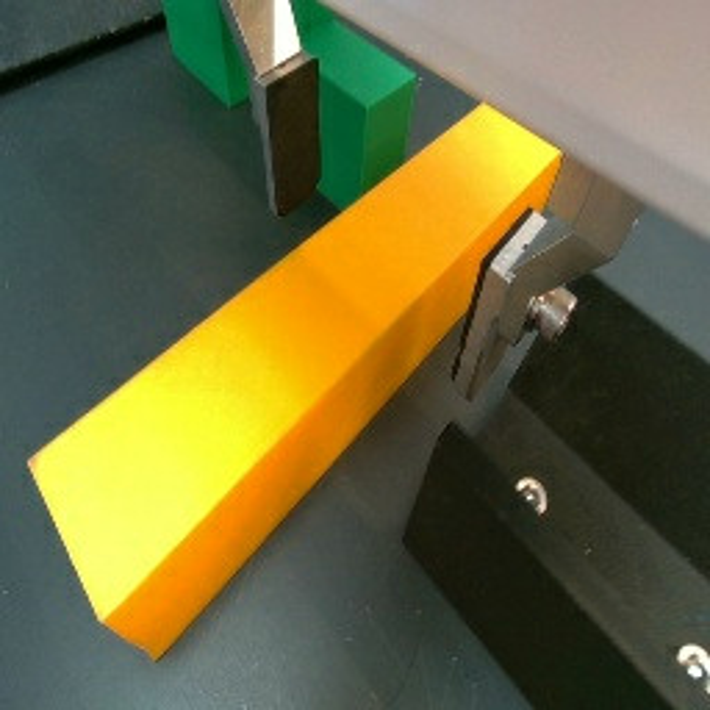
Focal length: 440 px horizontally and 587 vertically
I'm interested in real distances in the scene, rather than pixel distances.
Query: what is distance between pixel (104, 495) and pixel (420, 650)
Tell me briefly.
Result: distance from pixel (104, 495) to pixel (420, 650) is roughly 8.8cm
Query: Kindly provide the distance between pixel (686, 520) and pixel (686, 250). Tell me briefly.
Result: Pixel (686, 520) and pixel (686, 250) sit about 12.6cm from each other.
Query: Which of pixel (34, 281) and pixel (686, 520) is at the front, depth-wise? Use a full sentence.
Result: In this photo, of pixel (34, 281) and pixel (686, 520), the one closer to the camera is pixel (686, 520).
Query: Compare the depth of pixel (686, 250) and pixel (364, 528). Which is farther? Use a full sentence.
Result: Out of pixel (686, 250) and pixel (364, 528), the one further from the camera is pixel (686, 250).
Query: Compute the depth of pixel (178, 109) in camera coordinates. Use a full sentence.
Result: Seen from the camera, pixel (178, 109) lies at a depth of 23.9cm.
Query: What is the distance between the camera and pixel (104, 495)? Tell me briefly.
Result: Pixel (104, 495) appears at a camera distance of 9.9cm.
